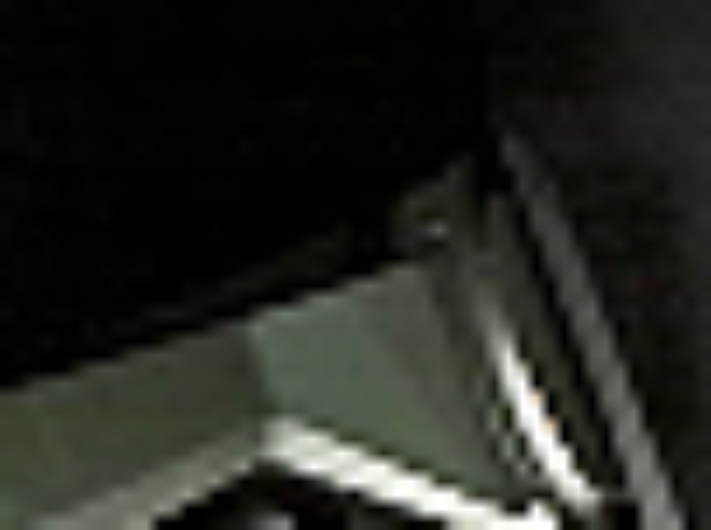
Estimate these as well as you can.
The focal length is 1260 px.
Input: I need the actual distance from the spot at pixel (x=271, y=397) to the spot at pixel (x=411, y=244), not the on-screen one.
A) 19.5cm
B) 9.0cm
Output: B) 9.0cm
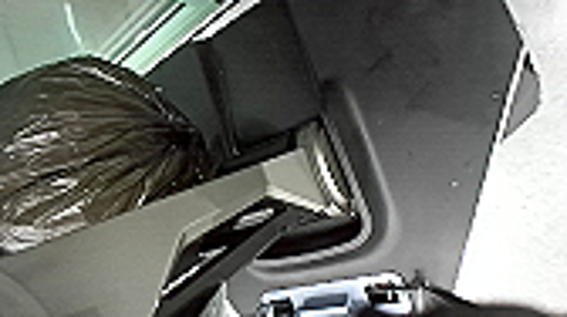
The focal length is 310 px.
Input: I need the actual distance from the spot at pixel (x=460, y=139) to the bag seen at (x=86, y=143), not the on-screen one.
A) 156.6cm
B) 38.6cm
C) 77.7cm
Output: B) 38.6cm
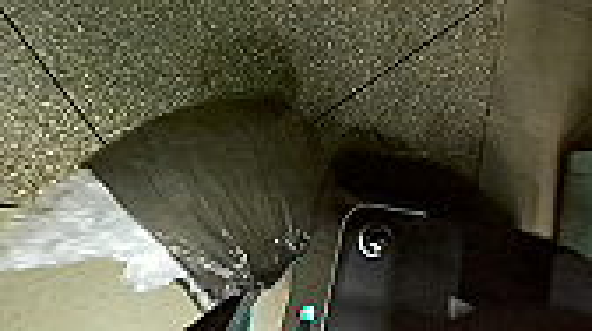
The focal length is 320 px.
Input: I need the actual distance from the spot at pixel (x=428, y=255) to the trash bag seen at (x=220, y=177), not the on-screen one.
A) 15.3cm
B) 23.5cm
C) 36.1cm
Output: C) 36.1cm
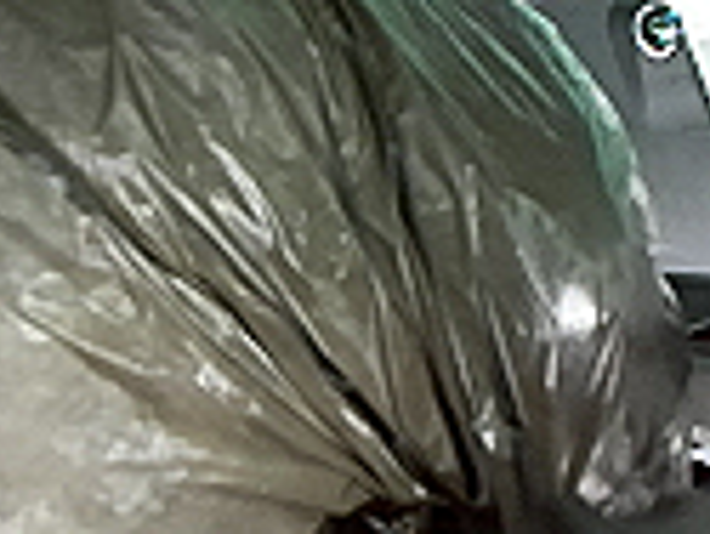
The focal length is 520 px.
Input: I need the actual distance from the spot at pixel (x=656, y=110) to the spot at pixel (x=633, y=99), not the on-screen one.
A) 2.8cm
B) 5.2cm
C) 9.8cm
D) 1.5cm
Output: A) 2.8cm
